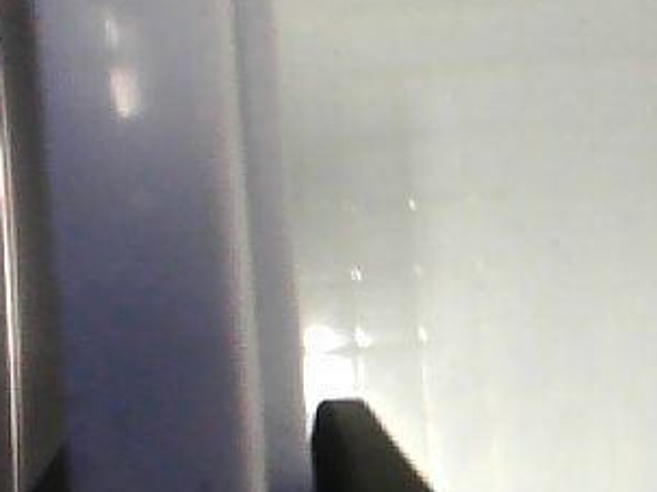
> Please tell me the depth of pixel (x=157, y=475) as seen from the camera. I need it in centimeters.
8.1cm.
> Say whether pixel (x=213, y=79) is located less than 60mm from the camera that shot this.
no
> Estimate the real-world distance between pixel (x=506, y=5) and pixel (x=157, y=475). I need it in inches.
~9.8in
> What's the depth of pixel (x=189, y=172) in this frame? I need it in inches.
About 3.1in from the camera.
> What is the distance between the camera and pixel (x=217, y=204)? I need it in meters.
Close to 0.079m.
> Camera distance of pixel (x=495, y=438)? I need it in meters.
Roughly 0.306m.
